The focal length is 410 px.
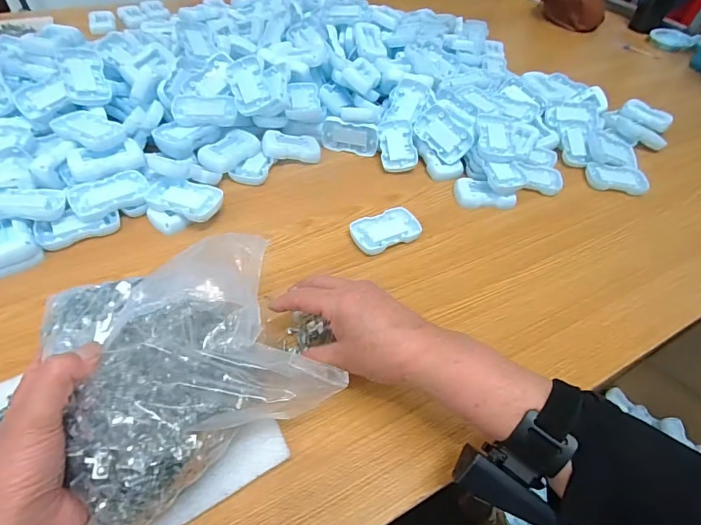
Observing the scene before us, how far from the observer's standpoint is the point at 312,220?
0.551 meters

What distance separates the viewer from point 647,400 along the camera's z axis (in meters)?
0.984

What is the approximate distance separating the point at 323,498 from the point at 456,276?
28.9 centimetres

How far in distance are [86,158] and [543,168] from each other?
0.661 metres

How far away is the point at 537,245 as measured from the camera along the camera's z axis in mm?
555

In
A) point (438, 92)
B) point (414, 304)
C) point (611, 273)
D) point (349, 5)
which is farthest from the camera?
point (349, 5)

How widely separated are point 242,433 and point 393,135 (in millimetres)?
485

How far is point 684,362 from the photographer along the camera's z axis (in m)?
0.879

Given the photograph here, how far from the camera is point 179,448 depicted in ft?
0.875

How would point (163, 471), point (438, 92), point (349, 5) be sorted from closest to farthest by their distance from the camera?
point (163, 471) → point (438, 92) → point (349, 5)

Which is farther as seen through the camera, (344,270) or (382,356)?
(344,270)

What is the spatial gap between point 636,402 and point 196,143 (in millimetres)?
1150

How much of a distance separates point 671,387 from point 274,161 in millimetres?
1009

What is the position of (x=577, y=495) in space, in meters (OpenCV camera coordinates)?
(0.158, 0.162, 0.281)

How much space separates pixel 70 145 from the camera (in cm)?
54.0

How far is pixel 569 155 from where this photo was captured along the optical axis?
0.675 metres

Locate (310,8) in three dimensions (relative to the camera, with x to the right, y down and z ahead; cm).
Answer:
(-8.5, -54.4, 87.7)

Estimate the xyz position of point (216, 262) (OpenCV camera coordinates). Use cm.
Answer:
(-10.8, 0.0, 33.1)

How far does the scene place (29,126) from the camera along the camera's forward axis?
57.1 cm

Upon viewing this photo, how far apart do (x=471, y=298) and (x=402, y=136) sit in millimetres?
298

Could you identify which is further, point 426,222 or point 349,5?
point 349,5

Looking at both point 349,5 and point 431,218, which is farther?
point 349,5

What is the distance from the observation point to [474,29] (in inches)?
39.08
